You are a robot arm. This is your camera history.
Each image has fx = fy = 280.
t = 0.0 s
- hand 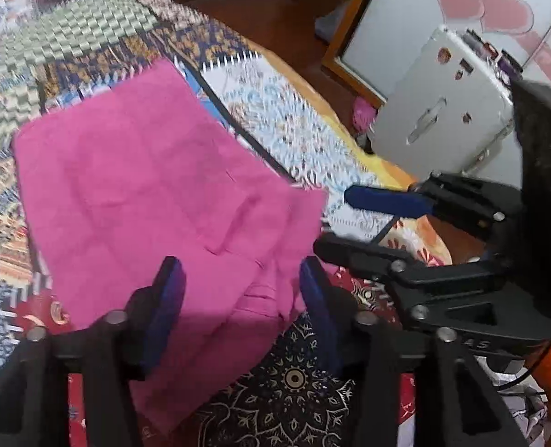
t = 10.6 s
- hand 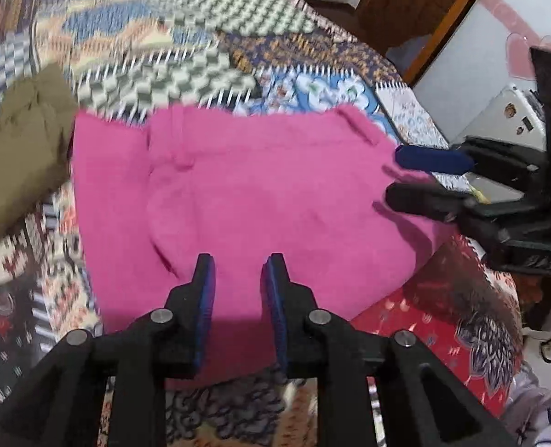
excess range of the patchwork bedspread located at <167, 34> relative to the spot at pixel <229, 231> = 0.11 metres
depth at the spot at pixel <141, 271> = 0.12 metres
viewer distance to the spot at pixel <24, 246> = 0.14 metres
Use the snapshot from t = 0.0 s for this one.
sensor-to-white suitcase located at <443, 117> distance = 0.72 metres
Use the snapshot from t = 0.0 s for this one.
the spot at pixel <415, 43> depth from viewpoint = 0.92 metres
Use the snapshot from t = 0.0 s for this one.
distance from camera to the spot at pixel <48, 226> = 0.13 metres
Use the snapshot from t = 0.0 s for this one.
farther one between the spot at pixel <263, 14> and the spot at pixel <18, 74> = the spot at pixel <263, 14>
